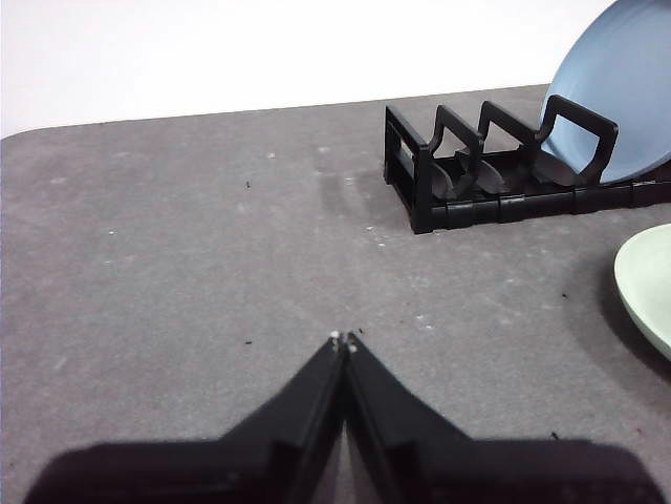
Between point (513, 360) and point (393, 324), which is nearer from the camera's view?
point (513, 360)

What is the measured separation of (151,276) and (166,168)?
8.48 inches

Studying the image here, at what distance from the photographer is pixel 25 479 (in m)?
0.230

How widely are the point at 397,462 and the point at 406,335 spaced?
242 millimetres

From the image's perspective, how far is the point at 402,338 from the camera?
30.1 cm

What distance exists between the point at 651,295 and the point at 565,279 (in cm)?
5.3

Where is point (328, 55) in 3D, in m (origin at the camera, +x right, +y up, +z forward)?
(-0.022, 0.294, 0.711)

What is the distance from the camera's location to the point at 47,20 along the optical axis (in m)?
0.623

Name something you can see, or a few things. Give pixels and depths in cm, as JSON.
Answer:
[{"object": "blue plate", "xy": [619, 85], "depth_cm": 46.0}, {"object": "green plate", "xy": [649, 289], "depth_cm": 32.5}]

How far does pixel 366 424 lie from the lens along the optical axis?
0.287ft

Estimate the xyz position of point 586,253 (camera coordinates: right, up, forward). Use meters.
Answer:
(0.190, -0.001, 0.374)

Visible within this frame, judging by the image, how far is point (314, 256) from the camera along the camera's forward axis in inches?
15.02

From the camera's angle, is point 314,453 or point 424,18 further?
point 424,18

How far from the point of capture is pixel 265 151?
1.889 feet

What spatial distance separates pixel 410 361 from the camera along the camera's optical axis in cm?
28.4

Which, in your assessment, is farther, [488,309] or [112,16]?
[112,16]

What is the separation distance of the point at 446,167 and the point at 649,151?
0.176 metres

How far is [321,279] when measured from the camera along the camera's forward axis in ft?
1.165
